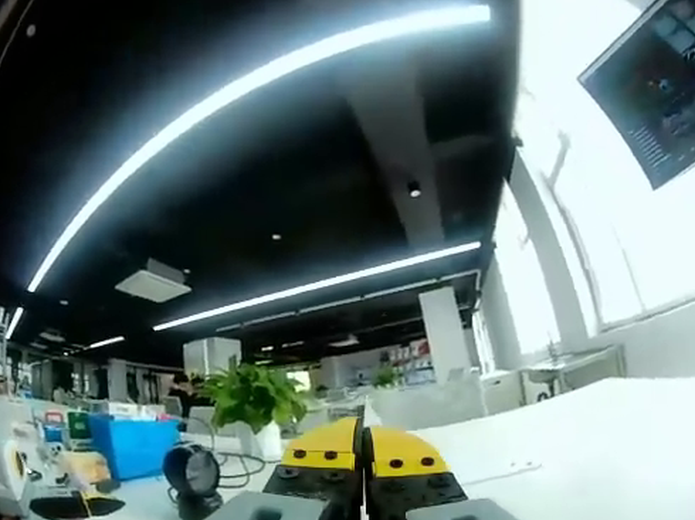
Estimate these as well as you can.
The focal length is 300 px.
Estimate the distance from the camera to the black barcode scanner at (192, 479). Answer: 30 centimeters.
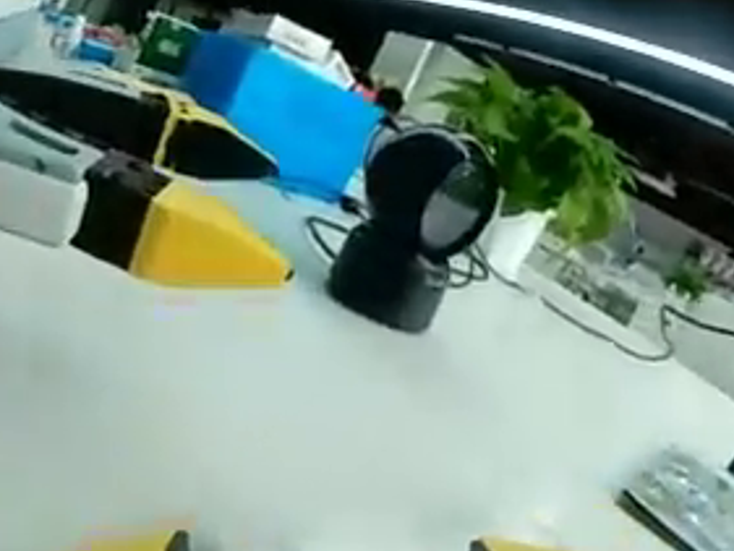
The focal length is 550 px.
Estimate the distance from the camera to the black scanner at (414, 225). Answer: 36 centimeters.
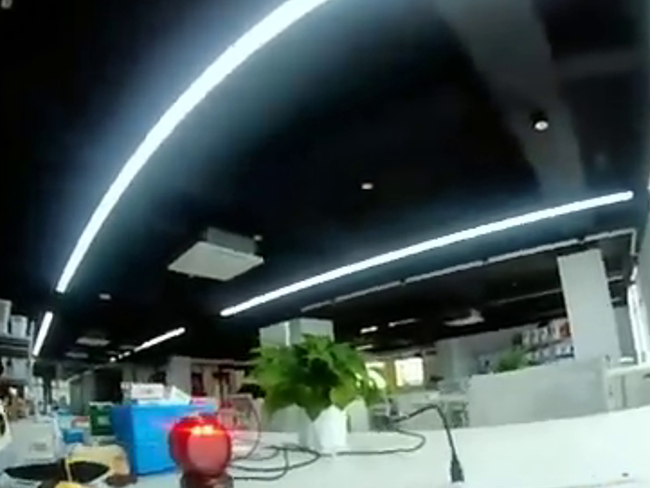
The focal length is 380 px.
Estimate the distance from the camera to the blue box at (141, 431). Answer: 66 centimeters.
